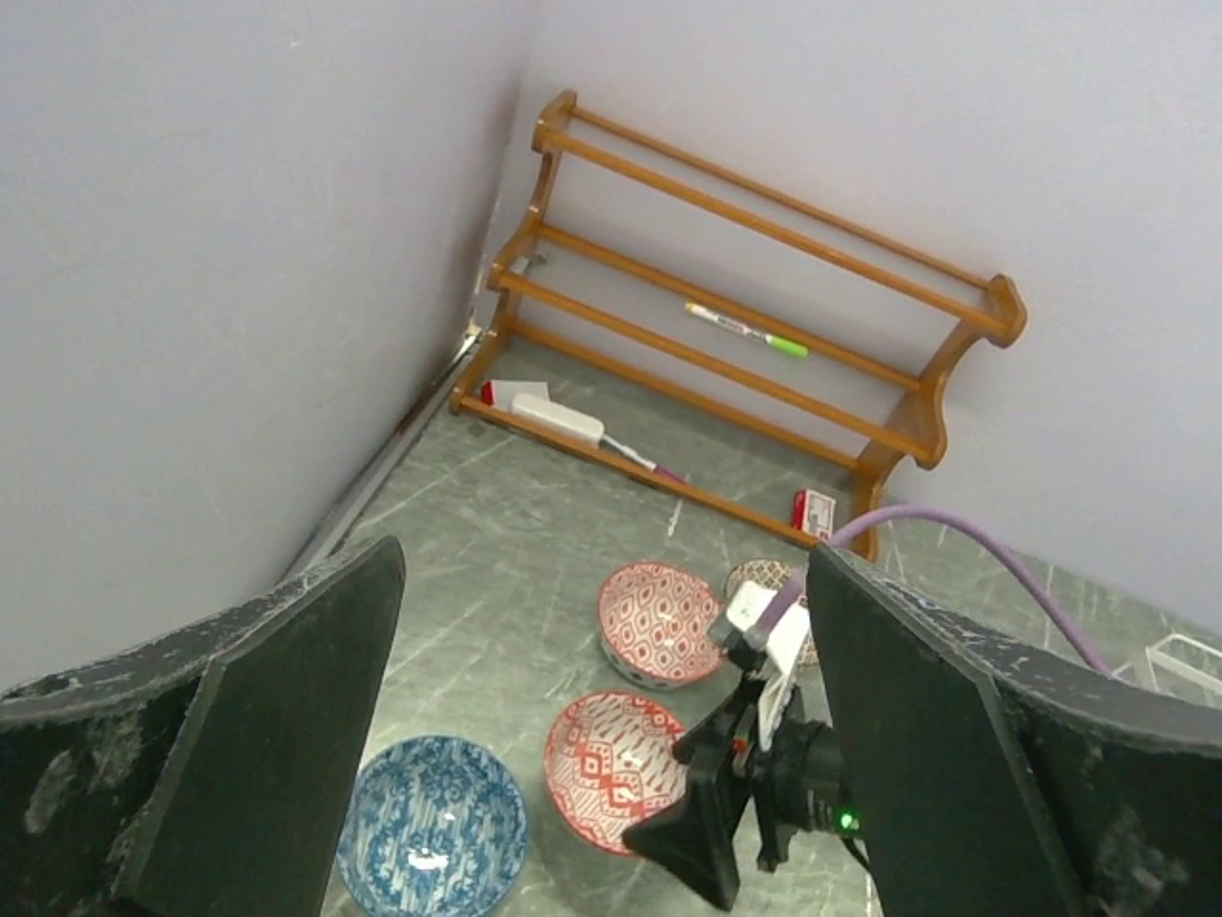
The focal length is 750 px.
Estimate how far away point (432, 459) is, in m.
0.755
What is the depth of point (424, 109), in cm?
54.0
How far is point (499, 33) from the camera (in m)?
0.633
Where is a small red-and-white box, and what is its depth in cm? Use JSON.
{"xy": [812, 507], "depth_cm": 85.3}
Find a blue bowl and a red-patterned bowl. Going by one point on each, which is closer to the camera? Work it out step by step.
Blue bowl: pixel (434, 826), depth ≈ 50.5 cm
Red-patterned bowl: pixel (613, 772), depth ≈ 57.2 cm
Depths: 50.5 < 57.2
Answer: blue bowl
